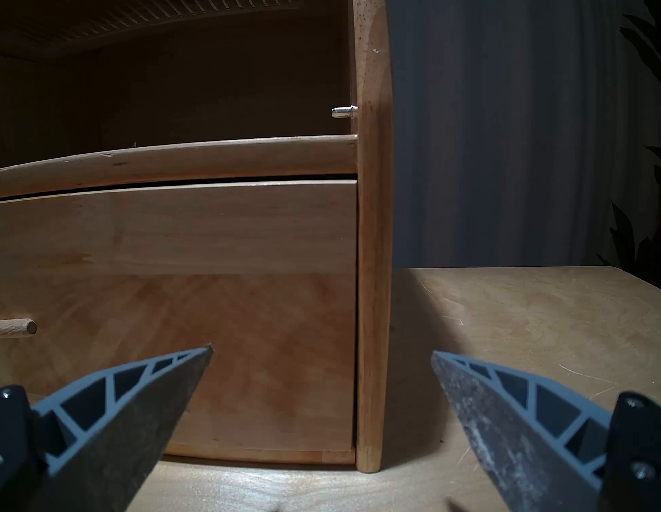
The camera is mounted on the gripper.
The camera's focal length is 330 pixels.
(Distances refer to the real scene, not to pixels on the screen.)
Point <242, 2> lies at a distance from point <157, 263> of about 292 millimetres.
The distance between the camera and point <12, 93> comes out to 286 millimetres.
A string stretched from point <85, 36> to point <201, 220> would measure 355 millimetres.
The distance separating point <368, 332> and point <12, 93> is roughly 456 millimetres.
